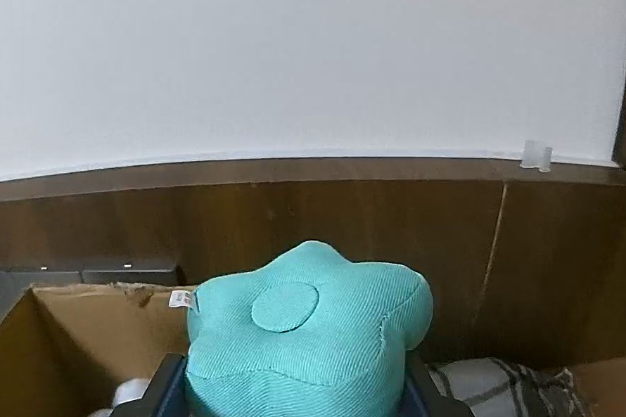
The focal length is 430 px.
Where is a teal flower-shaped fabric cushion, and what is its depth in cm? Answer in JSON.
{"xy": [304, 344], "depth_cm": 10.4}
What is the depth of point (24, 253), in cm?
32.3
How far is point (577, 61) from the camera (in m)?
0.266
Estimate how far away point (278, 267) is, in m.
0.139
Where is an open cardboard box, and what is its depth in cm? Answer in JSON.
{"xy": [58, 351], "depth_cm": 30.0}
